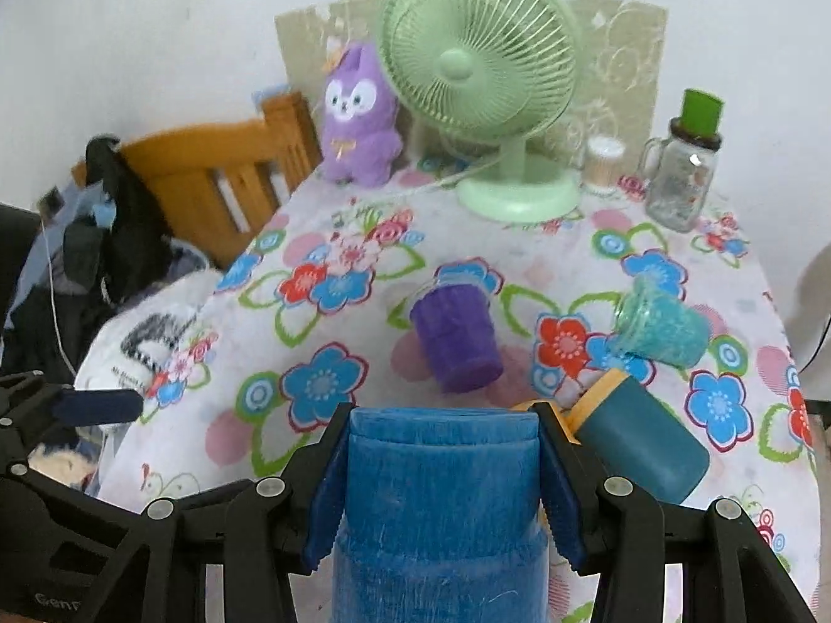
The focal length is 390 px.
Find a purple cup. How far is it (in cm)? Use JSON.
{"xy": [451, 319], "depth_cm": 30.4}
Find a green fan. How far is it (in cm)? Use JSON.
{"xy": [476, 41], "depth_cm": 28.2}
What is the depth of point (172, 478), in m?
0.282
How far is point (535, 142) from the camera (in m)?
0.557
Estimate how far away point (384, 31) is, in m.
0.322
